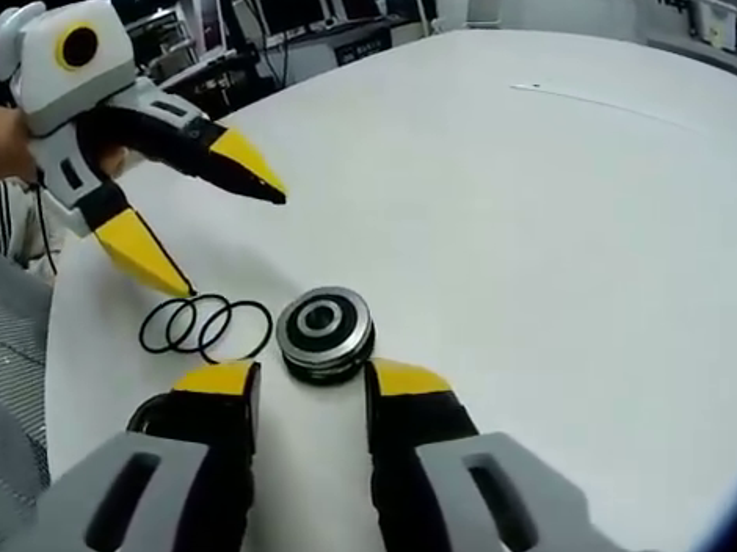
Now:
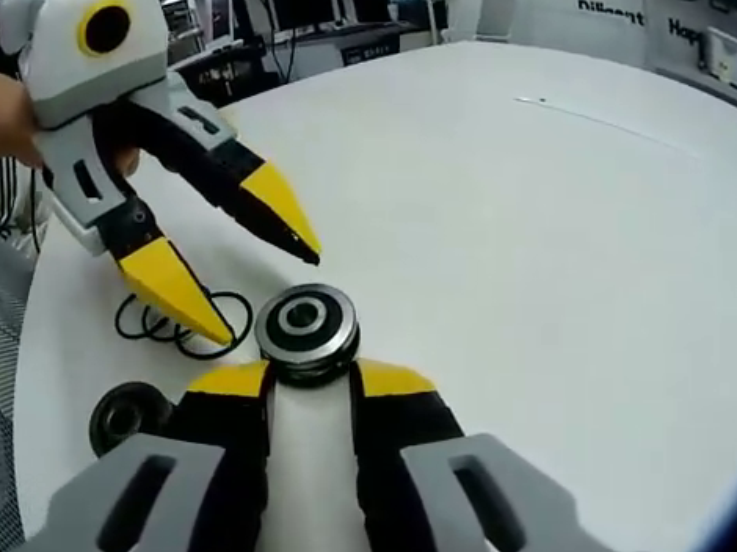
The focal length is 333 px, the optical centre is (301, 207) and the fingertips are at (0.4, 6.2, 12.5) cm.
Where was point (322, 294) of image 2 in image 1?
[337, 296]
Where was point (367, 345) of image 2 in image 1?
[381, 343]
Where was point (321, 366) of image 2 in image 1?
[339, 365]
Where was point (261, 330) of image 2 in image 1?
[281, 334]
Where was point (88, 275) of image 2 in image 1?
[108, 291]
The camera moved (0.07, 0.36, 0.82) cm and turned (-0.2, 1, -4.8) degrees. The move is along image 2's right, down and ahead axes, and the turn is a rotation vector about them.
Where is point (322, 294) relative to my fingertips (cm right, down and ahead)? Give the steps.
Match in image 1: (337, 296)
Lens distortion: small
With the camera's turn undone = (337, 296) rotated by (0.2, -1, 4.8) degrees = (324, 297)
Shift in y = 297 - 294 = 3 px, too small to triangulate
Depth by eye ≈ 13.8 cm
Right of the camera = (x - centre x) * depth / focal length = (322 - 301) * 13.8 / 333 = 0.9 cm
Down from the camera = (y - centre y) * depth / focal length = (294 - 207) * 13.8 / 333 = 3.6 cm
Offset = (right, down, depth) - fingertips = (0.9, 3.6, 13.8) - (0.4, 6.2, 12.5) = (0.5, -2.6, 1.3) cm
Would the fingertips close on that exact spot? no
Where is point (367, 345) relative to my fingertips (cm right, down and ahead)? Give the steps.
Match in image 1: (381, 343)
Lens distortion: small
With the camera's turn undone = (381, 343) rotated by (0.2, -1, 4.8) degrees = (363, 347)
Shift in x = 363 - 367 = -4 px, too small to triangulate
Depth by eye ≈ 13.1 cm
Right of the camera ≈ 2.8 cm
Down from the camera ≈ 5.9 cm
Offset = (right, down, depth) - fingertips = (2.8, 5.9, 13.1) - (0.4, 6.2, 12.5) = (2.4, -0.3, 0.6) cm
Would the fingertips close on that exact spot? maybe
